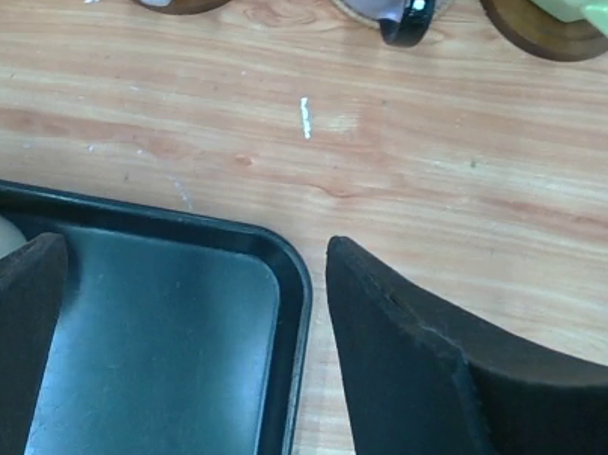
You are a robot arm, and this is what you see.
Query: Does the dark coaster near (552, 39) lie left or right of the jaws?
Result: Right, judging by the image.
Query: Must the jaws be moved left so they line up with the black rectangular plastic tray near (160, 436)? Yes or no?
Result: yes
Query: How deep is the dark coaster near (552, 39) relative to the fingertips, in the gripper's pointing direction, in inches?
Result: Around 8.8 inches forward.
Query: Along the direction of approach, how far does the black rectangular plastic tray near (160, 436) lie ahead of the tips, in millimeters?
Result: Roughly 18 millimeters ahead of the tips.
